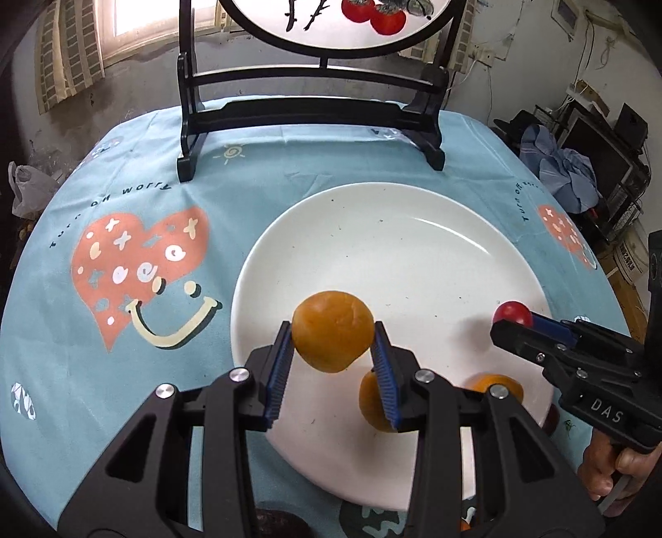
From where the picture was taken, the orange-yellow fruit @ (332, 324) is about 0.11 m away.
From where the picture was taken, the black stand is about 0.34 m away.
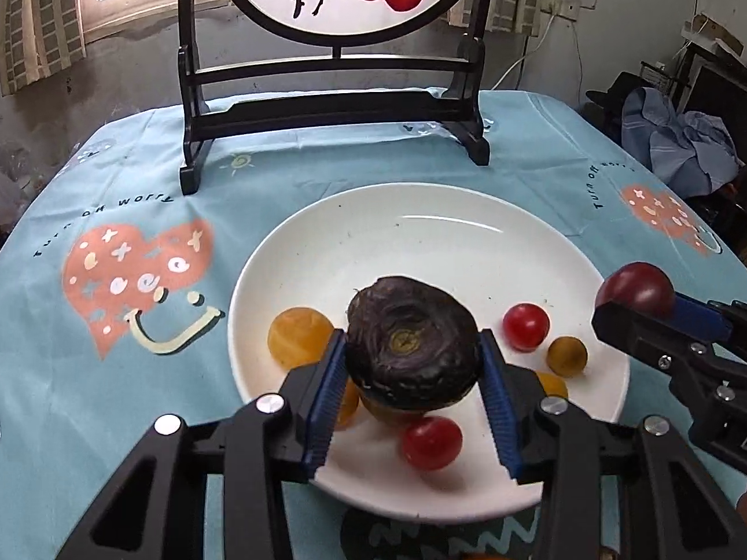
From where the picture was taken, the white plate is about 0.29 m away.
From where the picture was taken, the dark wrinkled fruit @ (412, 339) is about 0.11 m away.
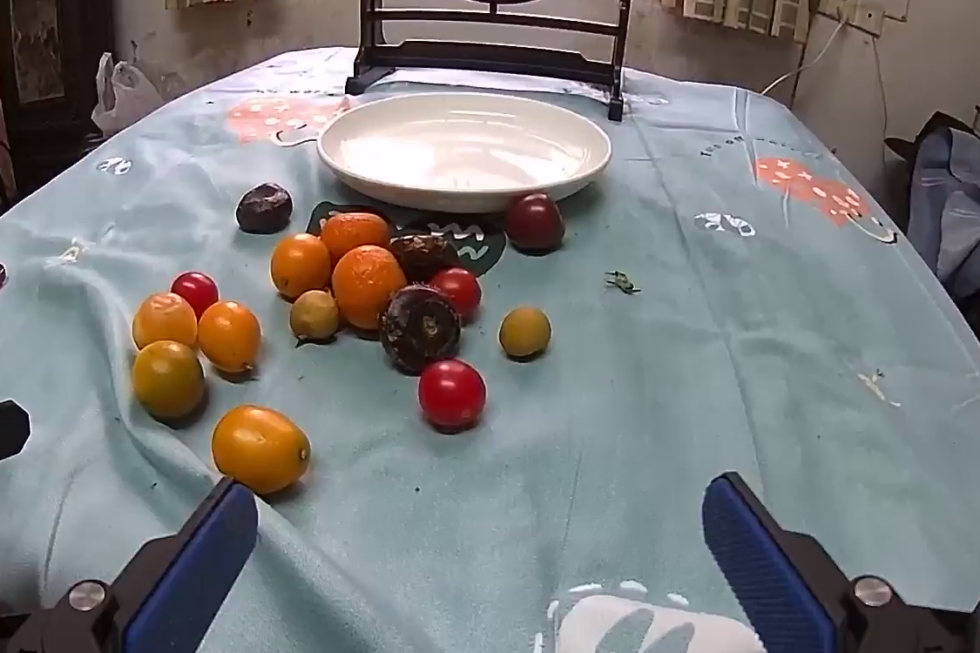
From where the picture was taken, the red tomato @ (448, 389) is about 0.23 m away.
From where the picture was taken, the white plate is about 0.48 m away.
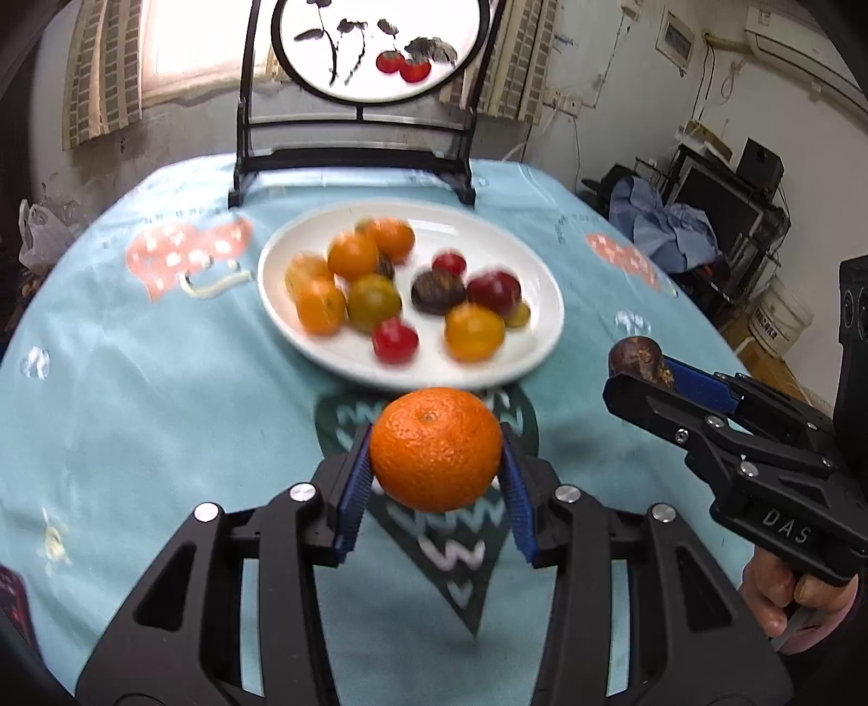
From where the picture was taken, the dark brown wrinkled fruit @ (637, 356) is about 0.12 m away.
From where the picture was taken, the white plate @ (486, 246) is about 0.35 m away.
